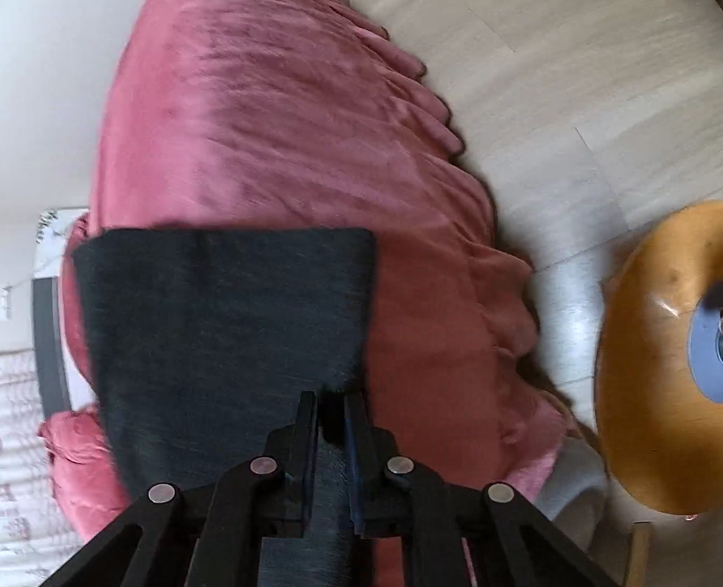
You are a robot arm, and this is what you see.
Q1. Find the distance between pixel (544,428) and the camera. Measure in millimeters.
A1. 315 millimeters

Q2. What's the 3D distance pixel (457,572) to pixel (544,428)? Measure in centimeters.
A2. 35.3 centimeters

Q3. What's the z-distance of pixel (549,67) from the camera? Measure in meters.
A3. 0.316 meters

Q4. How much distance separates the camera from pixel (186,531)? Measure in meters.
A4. 0.054 meters

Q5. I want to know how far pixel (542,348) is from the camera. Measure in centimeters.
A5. 39.8 centimeters

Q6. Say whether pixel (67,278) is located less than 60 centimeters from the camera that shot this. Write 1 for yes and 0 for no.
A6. 0

